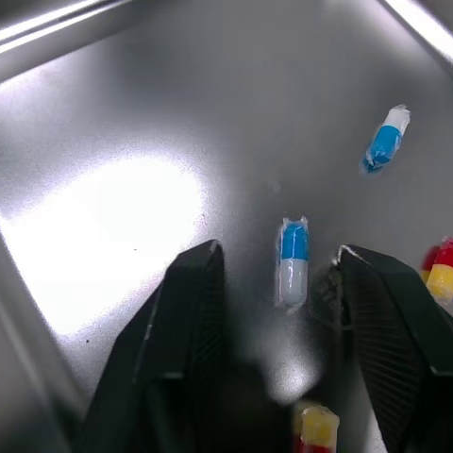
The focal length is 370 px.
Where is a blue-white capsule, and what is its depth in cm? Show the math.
Pixel: (293, 263)
Edges: (290, 309), (292, 221)
Size in pixels = √((292 − 290)² + (309 − 221)²) = 88 px
Actual size ≈ 2.6 cm
Depth = focal length × actual size ÷ size in pixels = 370 × 2.6 ÷ 88 = 10.9 cm
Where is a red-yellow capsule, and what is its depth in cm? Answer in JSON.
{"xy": [444, 265], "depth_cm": 11.2}
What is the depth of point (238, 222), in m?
0.113
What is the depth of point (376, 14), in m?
0.148
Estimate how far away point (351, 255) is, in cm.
10.2
